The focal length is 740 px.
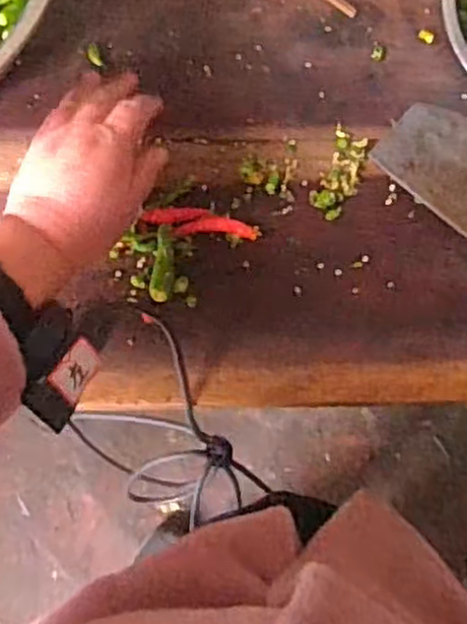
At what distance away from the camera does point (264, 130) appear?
1.690 ft

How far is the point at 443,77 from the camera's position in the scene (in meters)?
0.526

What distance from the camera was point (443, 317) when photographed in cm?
49.4

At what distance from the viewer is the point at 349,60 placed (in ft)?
1.724

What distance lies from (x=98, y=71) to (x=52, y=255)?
7.17 inches

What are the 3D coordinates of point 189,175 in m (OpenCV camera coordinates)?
(-0.031, -0.096, 0.504)

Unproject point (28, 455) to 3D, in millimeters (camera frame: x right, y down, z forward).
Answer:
(-345, 229, 1310)

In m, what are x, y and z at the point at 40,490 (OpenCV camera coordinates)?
(-0.321, 0.281, 1.301)

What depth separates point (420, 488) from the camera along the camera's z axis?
135.1cm

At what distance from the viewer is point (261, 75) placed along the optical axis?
1.714 ft

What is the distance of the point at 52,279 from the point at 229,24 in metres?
0.258

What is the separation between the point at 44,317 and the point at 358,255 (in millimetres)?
217

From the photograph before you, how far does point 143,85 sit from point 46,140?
0.105m

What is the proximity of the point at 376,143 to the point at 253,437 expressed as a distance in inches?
34.39

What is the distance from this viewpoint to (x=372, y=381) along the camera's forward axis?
48.5 cm

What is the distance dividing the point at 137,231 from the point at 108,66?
0.128 metres

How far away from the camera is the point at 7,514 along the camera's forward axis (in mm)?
1296

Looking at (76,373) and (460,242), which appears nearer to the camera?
(76,373)

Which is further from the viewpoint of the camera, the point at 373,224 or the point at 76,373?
the point at 373,224

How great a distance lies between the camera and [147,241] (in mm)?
491

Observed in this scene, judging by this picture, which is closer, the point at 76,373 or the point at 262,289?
the point at 76,373
